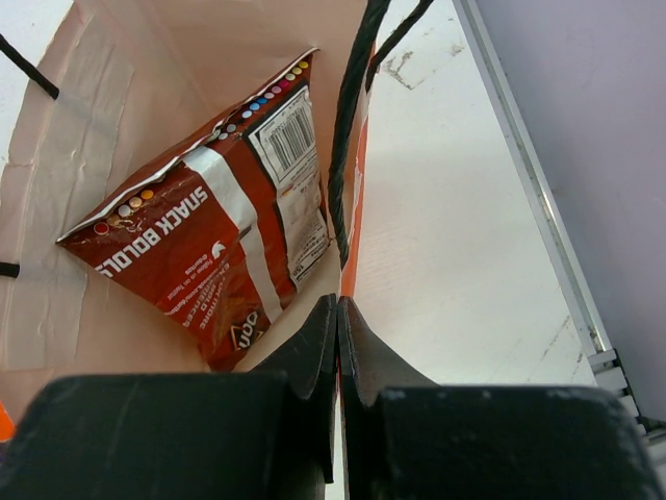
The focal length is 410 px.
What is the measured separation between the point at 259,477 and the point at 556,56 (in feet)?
1.676

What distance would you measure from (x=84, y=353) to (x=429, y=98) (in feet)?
1.365

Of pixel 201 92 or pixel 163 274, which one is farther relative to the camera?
pixel 201 92

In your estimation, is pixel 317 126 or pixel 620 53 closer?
pixel 317 126

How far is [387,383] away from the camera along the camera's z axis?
0.076m

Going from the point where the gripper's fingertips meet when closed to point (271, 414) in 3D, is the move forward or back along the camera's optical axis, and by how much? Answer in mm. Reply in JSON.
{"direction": "back", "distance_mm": 115}

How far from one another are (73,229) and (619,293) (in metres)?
0.472

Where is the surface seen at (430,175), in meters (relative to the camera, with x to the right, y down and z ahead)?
(0.096, -0.087, 0.440)

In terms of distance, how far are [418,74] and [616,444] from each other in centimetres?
49.0

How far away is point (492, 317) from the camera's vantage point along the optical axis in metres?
0.414

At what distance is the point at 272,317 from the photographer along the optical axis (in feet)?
1.091

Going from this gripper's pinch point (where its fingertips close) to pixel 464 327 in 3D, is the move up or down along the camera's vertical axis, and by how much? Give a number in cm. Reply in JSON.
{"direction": "down", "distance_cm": 5.3}

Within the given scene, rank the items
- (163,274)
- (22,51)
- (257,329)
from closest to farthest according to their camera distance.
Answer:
(163,274) < (257,329) < (22,51)

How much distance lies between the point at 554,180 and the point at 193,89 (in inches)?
16.05

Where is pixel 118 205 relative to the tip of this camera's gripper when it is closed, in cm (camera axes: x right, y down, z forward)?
(-10.0, -4.1, 3.5)

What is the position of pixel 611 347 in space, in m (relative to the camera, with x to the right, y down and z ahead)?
(0.288, 0.097, 0.432)

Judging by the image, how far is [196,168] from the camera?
201 mm

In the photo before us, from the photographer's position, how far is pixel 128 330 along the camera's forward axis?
20.0cm

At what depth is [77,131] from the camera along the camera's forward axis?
6.86 inches

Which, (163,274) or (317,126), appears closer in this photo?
(163,274)

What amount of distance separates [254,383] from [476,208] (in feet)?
1.422

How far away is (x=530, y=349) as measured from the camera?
41.0 centimetres

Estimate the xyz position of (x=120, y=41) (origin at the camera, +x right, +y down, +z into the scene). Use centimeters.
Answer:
(-10.4, -10.1, 19.1)

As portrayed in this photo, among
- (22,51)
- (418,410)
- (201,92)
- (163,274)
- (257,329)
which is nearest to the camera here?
(418,410)

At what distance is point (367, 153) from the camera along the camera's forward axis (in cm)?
44.1

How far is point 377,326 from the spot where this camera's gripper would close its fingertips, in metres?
0.265

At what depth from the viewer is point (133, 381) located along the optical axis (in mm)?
33
